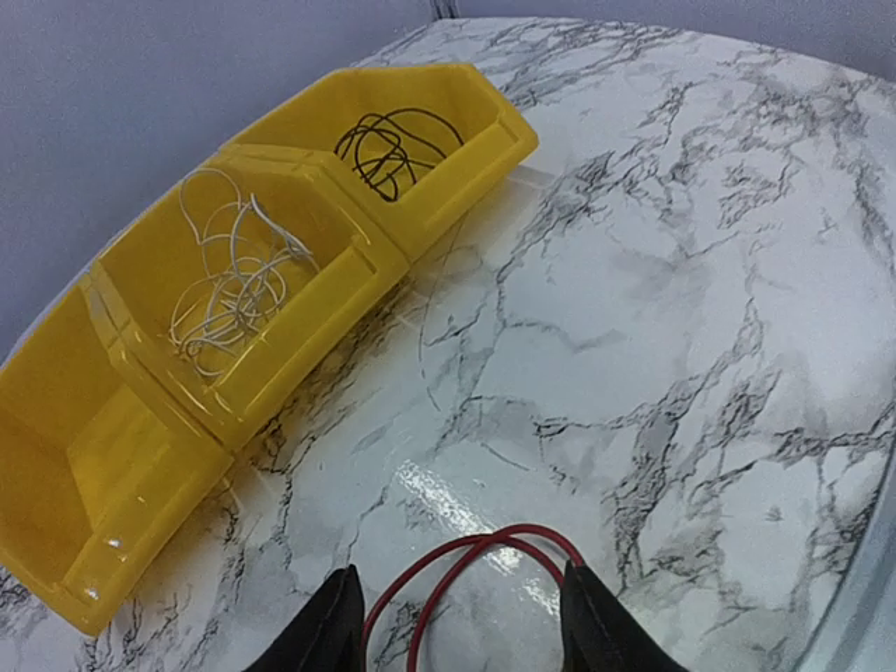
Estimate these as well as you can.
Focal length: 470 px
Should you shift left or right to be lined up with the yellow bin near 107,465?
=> left
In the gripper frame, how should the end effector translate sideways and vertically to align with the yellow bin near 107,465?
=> 221 mm to the left and 79 mm down
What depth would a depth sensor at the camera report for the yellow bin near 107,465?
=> 235 mm
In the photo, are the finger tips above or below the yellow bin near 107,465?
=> below
